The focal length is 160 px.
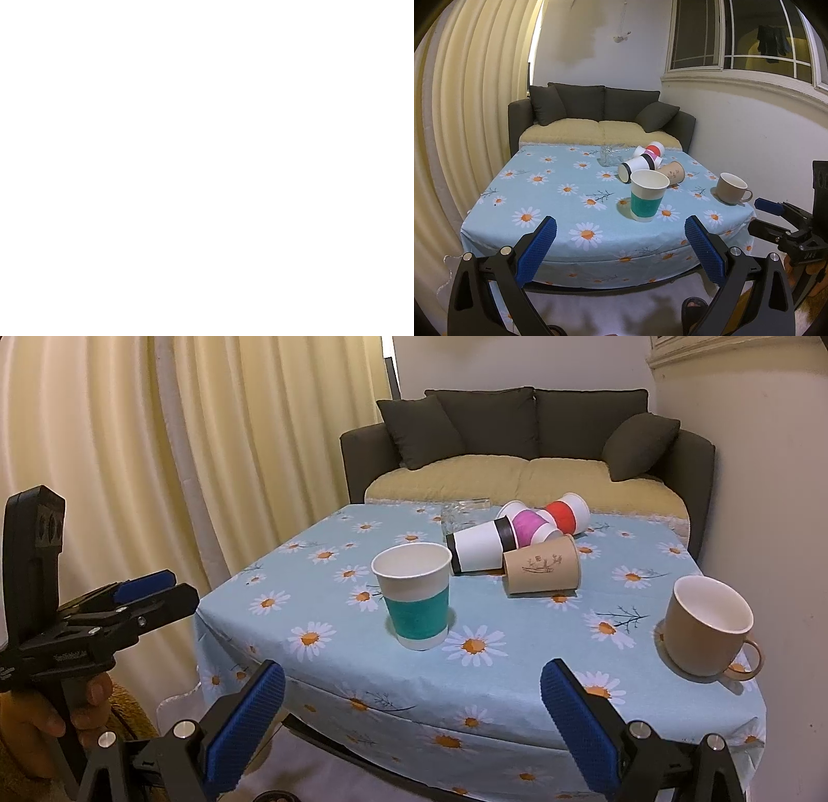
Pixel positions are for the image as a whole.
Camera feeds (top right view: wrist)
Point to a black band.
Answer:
(648, 161)

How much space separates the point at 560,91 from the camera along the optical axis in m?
1.212

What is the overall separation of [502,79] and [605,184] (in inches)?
47.20

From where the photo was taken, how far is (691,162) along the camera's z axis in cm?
67.1

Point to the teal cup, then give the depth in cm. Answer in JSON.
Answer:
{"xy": [647, 198], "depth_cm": 27.9}

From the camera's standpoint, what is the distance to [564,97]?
123.5cm

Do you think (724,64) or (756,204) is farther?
(724,64)

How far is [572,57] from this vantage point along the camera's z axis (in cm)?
125.7

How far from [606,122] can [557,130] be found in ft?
1.530

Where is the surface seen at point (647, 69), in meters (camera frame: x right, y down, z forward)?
(0.273, -1.037, 1.445)

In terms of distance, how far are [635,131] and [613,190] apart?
80.8 centimetres

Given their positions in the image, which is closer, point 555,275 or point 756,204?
point 756,204

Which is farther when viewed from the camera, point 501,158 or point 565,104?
point 565,104

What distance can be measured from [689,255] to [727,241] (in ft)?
0.540

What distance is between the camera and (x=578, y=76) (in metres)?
1.360

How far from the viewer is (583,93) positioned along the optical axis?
1290 mm

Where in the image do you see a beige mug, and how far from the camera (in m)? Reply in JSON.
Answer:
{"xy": [731, 188], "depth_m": 0.371}

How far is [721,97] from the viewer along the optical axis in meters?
0.804

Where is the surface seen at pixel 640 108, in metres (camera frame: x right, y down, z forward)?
(0.183, -0.550, 1.405)

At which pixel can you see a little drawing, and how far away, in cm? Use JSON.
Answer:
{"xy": [672, 173], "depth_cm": 42.7}

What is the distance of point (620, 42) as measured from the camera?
4.143 feet
